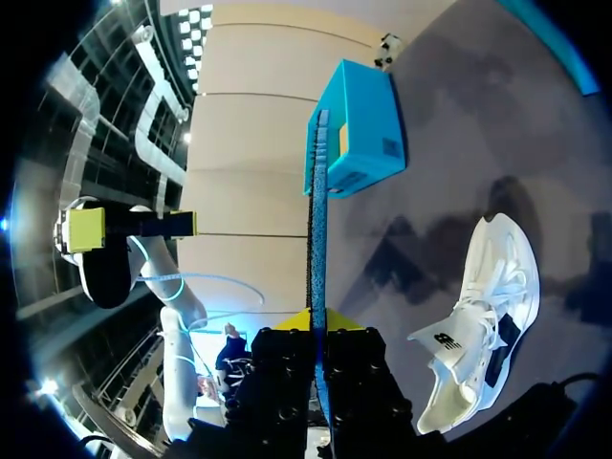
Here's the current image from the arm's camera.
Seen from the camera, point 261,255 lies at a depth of 1.86 m.
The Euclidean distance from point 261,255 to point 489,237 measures 1.86 m.
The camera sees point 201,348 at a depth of 1.40 m.
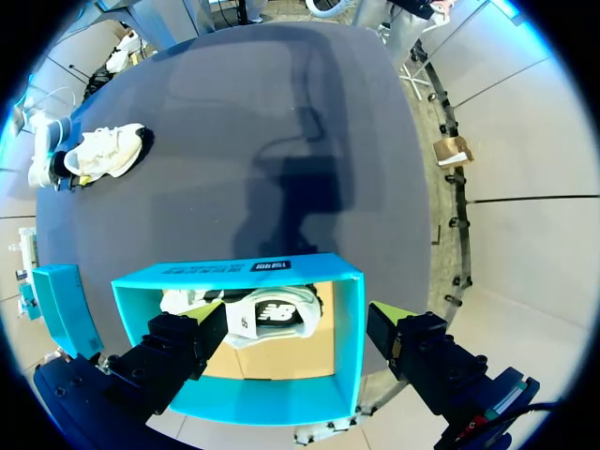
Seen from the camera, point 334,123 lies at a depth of 0.35 m.
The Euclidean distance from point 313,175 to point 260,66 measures 0.30 m.
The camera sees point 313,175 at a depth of 0.35 m.
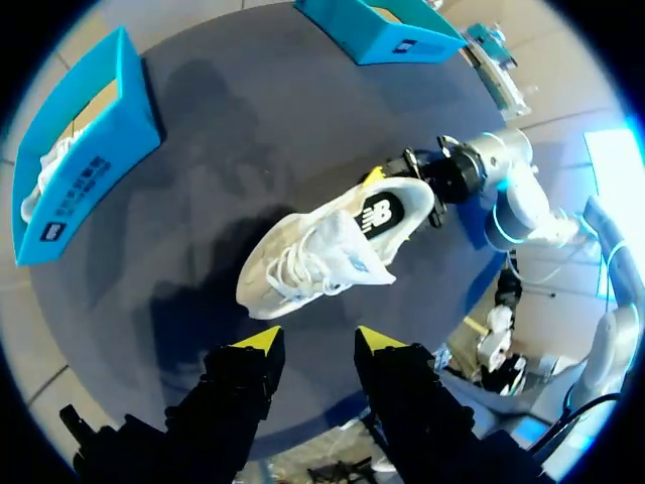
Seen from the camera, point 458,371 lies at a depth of 0.91 m.
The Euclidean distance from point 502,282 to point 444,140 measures 2.21 m.
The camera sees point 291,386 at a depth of 0.32 m.
